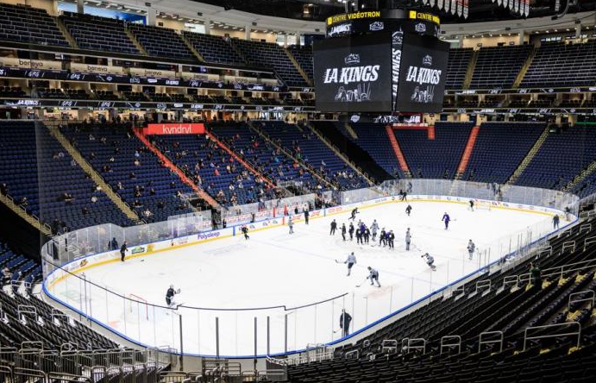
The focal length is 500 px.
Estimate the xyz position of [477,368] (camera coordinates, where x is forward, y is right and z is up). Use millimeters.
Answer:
(7433, 2669, -2637)

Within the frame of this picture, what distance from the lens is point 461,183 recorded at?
4010cm

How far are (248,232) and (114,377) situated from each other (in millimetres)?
20923

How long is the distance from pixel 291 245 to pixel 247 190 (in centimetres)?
881

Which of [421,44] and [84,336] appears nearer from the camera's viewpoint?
[84,336]

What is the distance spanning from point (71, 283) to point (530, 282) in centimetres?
1522

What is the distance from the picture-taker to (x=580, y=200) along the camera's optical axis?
1272 inches

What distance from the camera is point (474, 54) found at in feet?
172

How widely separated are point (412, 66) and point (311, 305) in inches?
366

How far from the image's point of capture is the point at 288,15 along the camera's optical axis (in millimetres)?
48626

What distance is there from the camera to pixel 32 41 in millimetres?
31921

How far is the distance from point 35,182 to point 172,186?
8.09 metres

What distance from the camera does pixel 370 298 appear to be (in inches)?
691

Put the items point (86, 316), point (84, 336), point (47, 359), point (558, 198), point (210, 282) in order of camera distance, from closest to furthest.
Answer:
point (47, 359) < point (84, 336) < point (86, 316) < point (210, 282) < point (558, 198)

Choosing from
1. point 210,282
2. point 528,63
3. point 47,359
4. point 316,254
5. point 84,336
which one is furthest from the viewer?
point 528,63

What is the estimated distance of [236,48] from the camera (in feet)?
156

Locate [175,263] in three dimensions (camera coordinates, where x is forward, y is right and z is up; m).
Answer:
(23.56, -5.78, -3.40)

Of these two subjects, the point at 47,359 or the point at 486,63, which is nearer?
the point at 47,359

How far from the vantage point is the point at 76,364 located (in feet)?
30.5

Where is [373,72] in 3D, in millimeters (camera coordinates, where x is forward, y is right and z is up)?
(17495, 2661, 4189)

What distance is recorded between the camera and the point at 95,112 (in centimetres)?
3994

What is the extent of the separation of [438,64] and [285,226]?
54.0 feet

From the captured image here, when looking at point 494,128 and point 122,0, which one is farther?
point 494,128
